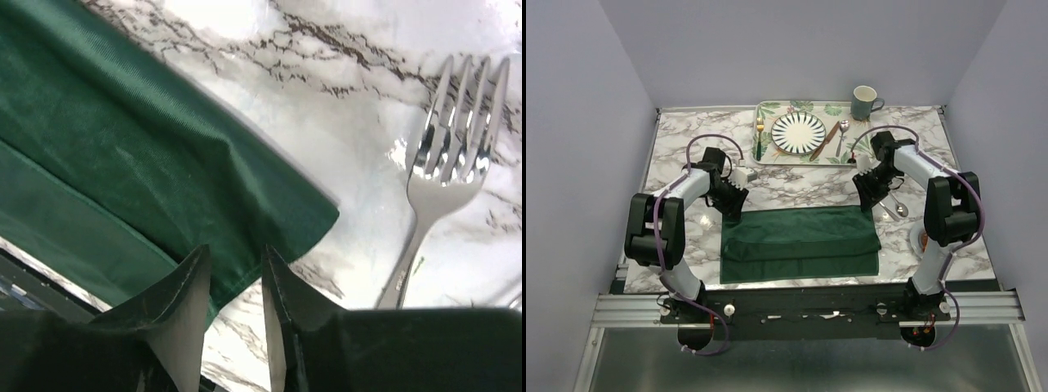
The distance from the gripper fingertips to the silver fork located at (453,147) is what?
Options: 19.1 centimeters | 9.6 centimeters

9.6 centimeters

